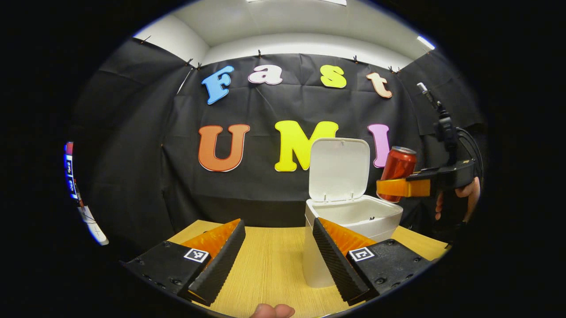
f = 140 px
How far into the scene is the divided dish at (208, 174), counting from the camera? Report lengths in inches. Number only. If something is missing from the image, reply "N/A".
N/A
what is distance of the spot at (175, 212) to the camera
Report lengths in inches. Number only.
24.1
